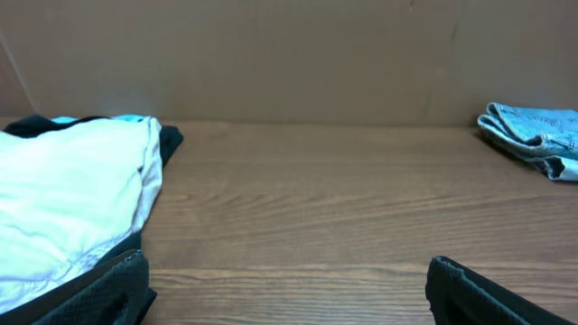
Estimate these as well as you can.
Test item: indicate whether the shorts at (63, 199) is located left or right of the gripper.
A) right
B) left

B)

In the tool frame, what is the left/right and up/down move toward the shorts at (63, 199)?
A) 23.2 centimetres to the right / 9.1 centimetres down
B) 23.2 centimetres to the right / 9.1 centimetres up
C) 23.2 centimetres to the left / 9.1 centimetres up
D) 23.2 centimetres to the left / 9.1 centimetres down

D)

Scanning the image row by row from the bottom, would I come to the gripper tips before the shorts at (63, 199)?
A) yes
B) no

A)

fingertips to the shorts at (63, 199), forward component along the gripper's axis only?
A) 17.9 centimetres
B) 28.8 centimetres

A)

